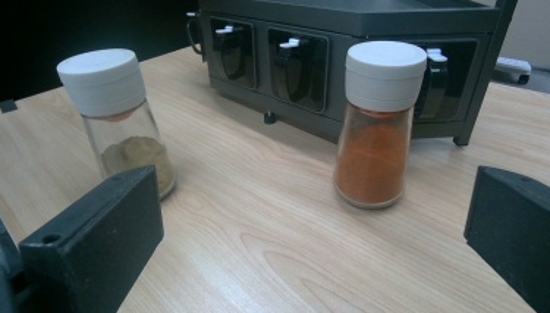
If I'm looking through this camera, how far away is pixel 22,153 in millimeters? -> Close to 418 mm.
Pixel 481,24: less than 200 mm from camera? -> no
Can you estimate how far pixel 134,181 is from pixel 481,24 in millimeters? -> They're about 334 mm apart.
Compute the norm of the vector from pixel 514,191 to pixel 2,241. In millimeters, please. -> The distance is about 412 mm.
So how far away from us is pixel 236,296 in this picture in millimeters? -> About 234 mm.
